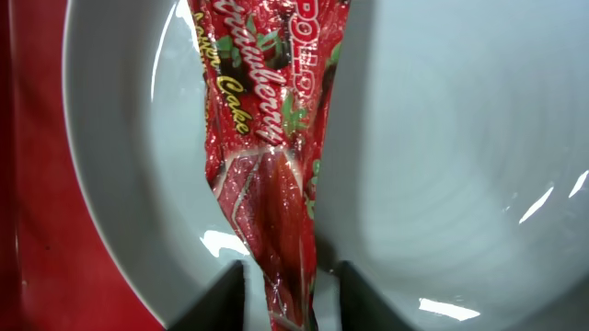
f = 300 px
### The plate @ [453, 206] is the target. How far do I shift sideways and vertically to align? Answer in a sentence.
The planar move that aligns the end effector with the plate @ [453, 206] is 4.9 cm to the right and 2.2 cm up.

